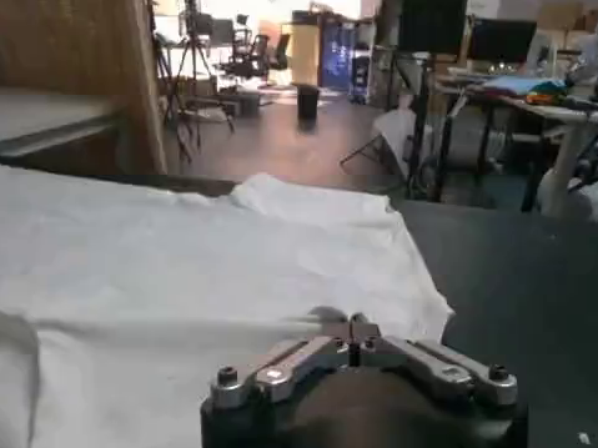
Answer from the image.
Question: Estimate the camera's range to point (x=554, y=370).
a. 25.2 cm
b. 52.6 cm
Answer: a. 25.2 cm

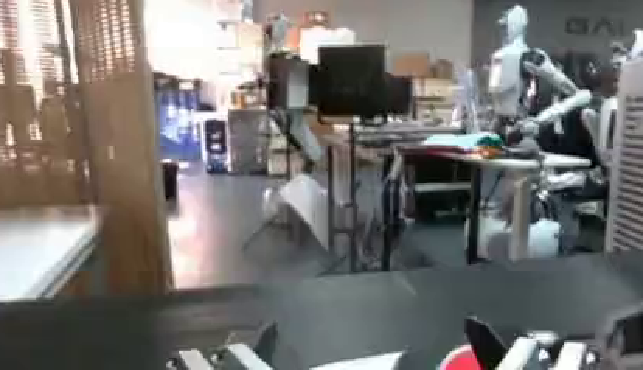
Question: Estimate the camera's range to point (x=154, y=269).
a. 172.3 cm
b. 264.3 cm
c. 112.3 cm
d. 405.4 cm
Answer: c. 112.3 cm

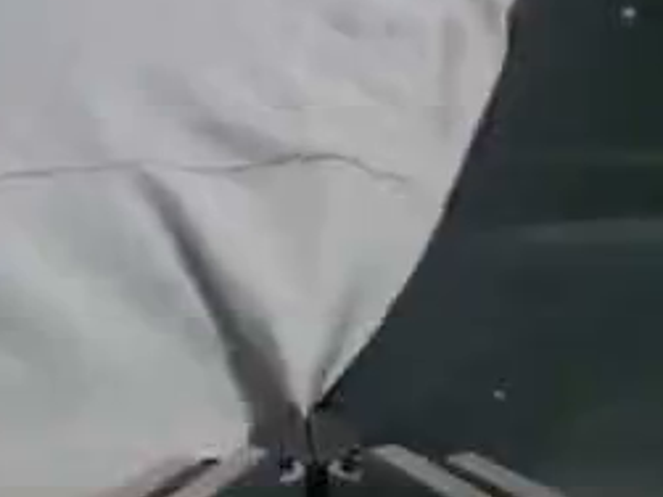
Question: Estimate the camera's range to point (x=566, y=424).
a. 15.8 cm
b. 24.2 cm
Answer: b. 24.2 cm

